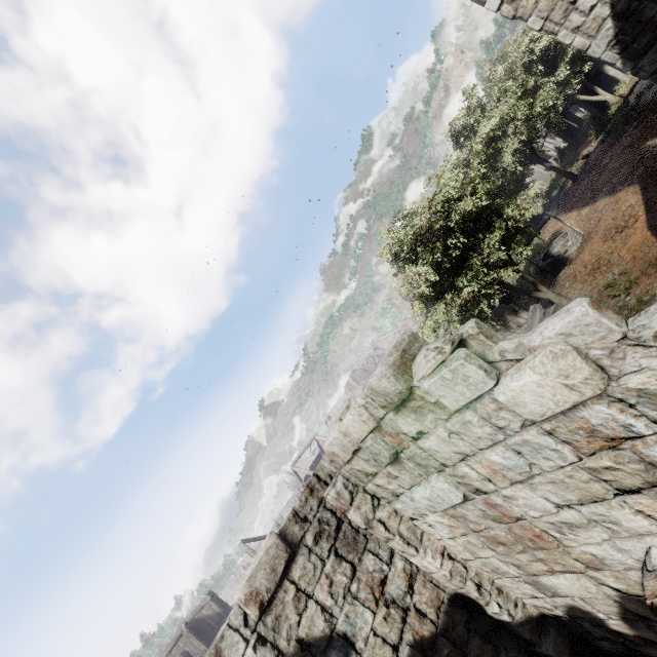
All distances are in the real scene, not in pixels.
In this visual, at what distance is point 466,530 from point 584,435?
2.38 meters

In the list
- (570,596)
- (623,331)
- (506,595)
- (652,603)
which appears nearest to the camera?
(623,331)

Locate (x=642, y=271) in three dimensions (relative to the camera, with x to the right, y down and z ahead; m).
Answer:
(9.74, -1.77, 10.20)

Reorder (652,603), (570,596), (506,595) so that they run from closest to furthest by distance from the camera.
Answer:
(652,603)
(570,596)
(506,595)

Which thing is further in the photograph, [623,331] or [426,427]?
[426,427]

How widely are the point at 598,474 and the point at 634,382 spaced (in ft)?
3.17

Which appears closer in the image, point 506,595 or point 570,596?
point 570,596

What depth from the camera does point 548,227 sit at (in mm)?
20016

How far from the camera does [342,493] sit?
478cm

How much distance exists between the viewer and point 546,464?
2844mm

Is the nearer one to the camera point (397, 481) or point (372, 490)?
point (397, 481)

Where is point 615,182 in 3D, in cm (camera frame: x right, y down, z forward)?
(1256, -640, 1438)

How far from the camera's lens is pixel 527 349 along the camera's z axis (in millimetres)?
2752

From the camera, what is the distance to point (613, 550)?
9.74 ft

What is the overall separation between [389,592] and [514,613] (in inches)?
65.4

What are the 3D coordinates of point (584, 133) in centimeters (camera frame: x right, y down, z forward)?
(2165, -1644, 2777)

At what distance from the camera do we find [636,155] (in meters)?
14.0

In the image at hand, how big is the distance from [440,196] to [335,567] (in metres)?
10.7

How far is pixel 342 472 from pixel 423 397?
8.01ft

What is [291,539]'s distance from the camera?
178 inches

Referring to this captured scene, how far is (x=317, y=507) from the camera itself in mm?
4879

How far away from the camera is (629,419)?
224 cm

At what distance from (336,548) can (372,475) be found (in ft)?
3.73
